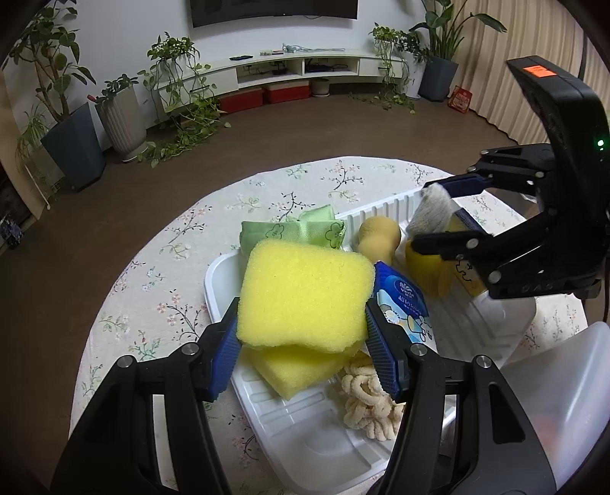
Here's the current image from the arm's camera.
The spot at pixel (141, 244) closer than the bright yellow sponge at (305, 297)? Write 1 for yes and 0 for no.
0
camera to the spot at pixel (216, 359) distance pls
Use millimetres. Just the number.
69
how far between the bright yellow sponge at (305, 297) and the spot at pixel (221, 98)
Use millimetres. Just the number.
1737
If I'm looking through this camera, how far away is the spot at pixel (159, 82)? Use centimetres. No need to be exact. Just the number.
100
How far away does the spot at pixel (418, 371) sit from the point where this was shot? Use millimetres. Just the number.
62
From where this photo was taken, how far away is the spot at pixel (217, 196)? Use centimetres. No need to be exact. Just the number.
27
